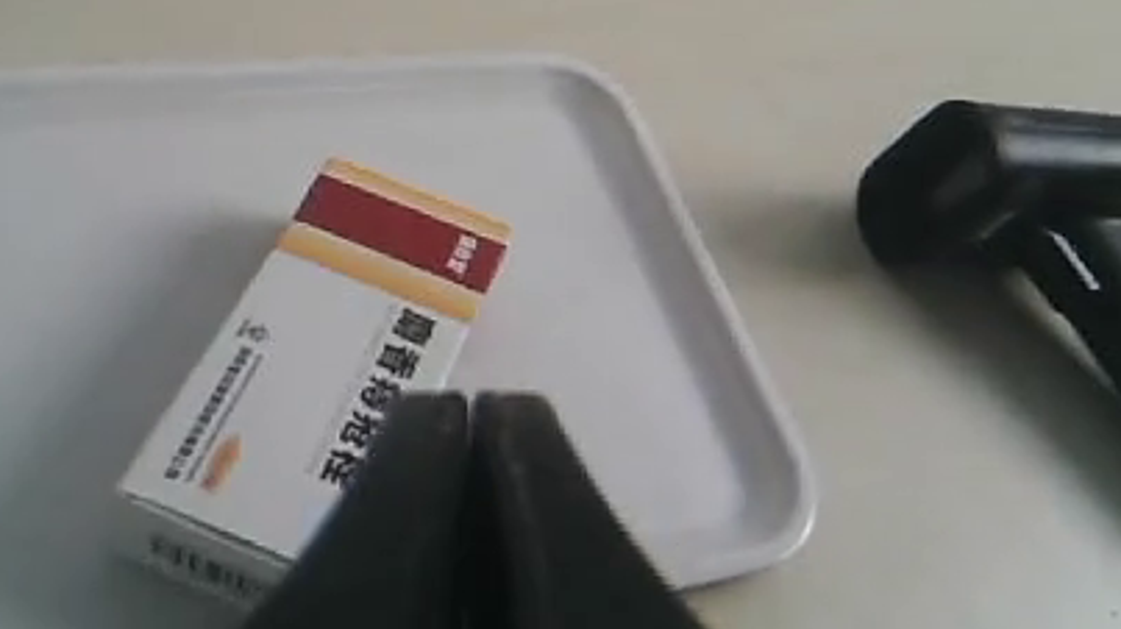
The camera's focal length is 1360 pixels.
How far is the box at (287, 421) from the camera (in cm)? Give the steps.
True span ≈ 12.6 cm
Opposite edges: (183, 583), (433, 197)
Span in the image = √((433 - 183)² + (583 - 197)²) = 460 px
Distance from the camera = focal length · true span / span in the image = 1360 · 12.6 / 460 = 37.3 cm
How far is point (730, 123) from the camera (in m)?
0.52
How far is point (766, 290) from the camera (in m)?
0.46
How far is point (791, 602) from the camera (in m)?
0.39
